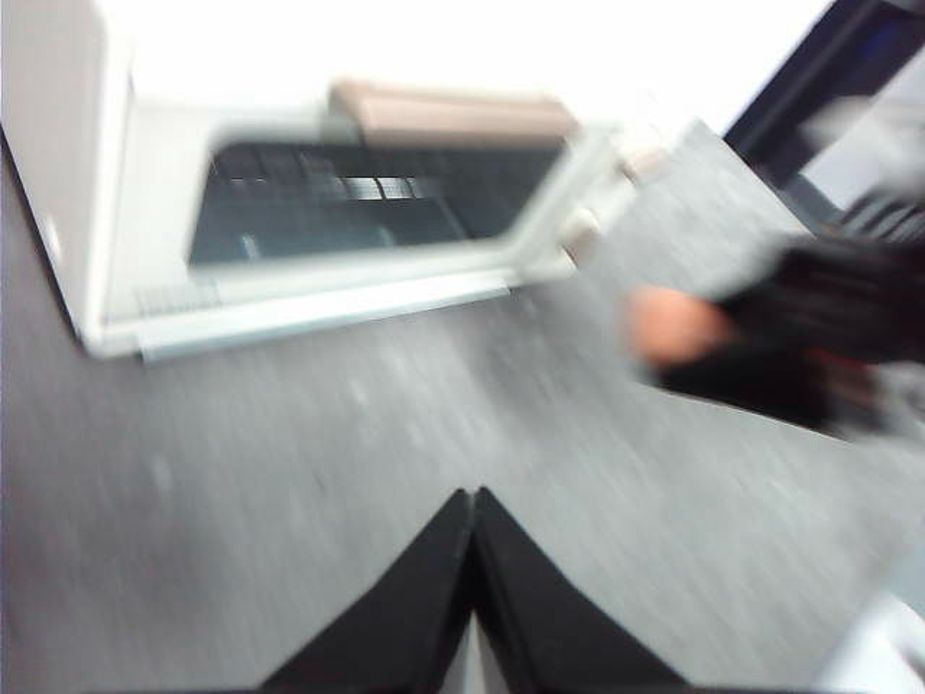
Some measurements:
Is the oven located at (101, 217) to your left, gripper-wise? yes
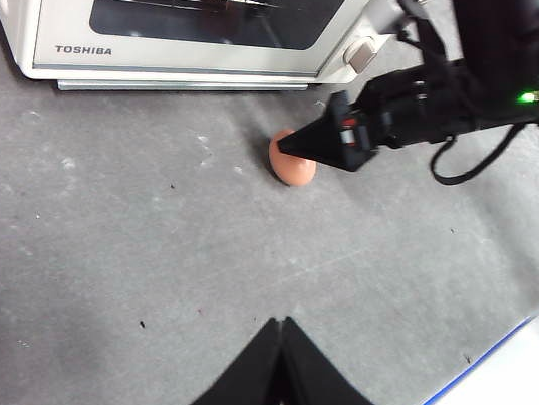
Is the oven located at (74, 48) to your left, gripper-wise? yes
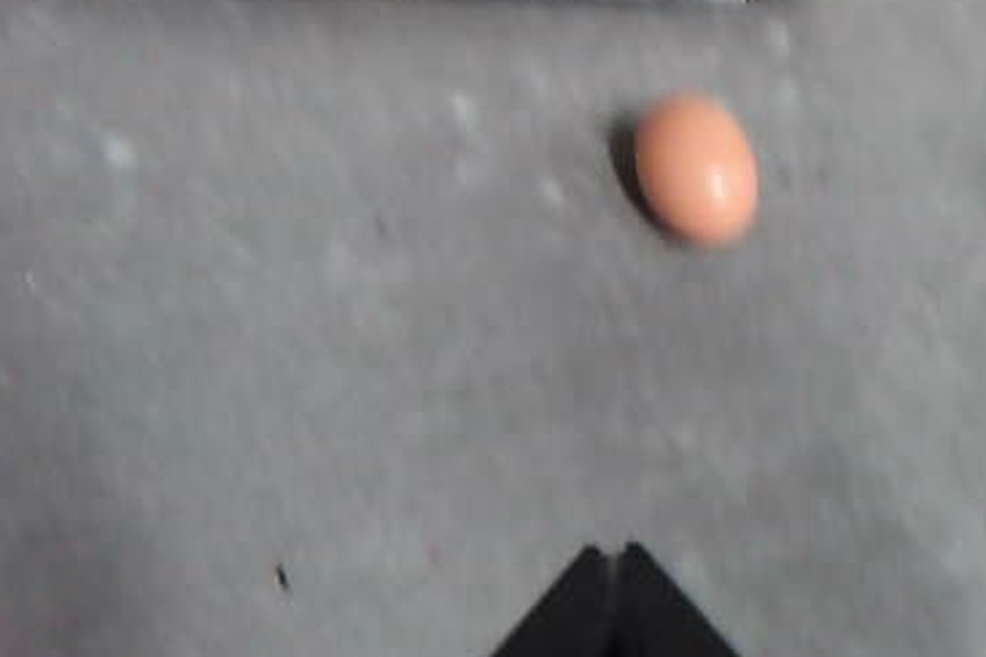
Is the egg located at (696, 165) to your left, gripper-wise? no
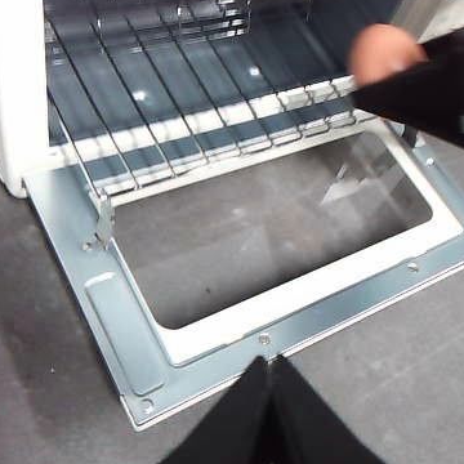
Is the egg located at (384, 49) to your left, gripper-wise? no
